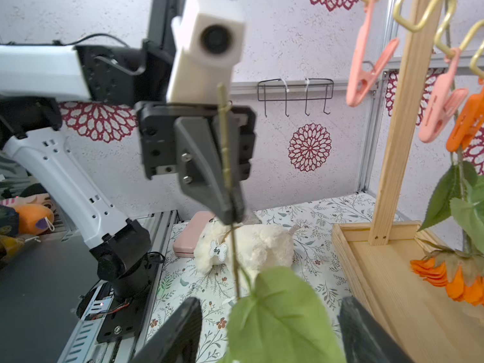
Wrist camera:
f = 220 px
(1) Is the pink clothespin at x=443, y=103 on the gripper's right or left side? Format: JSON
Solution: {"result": "right"}
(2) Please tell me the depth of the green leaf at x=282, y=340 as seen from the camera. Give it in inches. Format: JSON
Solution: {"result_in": 6.0}
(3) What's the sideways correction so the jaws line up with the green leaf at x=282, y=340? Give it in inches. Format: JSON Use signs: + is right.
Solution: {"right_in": 0.3}
